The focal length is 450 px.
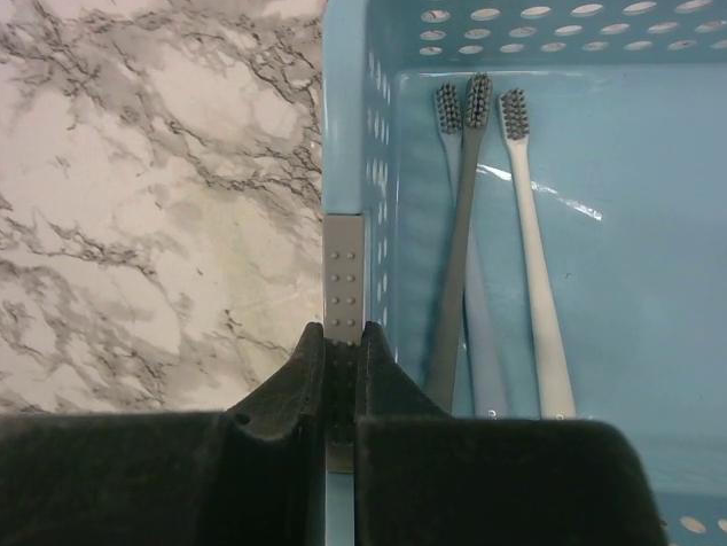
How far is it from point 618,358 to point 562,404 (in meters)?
0.032

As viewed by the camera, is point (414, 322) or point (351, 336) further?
point (414, 322)

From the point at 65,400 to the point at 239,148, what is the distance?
10.26 inches

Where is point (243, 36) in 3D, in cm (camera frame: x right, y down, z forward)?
(-7.3, -14.4, 27.2)

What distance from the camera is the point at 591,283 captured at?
0.629ft

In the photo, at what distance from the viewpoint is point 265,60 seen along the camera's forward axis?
27.0 cm

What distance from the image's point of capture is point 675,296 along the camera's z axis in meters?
0.187

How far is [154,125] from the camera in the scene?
0.301 metres

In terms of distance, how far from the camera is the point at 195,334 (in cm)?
31.5

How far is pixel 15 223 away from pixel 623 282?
42.2cm

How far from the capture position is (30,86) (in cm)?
33.0

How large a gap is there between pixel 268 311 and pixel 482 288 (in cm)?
15.1

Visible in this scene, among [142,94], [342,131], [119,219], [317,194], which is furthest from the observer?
[119,219]

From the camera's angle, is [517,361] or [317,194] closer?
[517,361]

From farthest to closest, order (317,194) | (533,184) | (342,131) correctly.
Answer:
(317,194), (533,184), (342,131)

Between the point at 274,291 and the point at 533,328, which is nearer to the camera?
the point at 533,328

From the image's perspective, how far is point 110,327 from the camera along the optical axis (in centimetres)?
33.9

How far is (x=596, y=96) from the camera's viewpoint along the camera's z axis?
0.178 m

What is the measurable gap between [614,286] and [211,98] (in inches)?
9.95

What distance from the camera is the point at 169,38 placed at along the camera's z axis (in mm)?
288

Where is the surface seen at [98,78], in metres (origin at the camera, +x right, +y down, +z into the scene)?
(-0.184, -0.134, 0.310)

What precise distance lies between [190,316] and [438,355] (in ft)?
0.622

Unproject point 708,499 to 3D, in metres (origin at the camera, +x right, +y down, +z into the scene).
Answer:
(0.157, 0.103, 0.200)
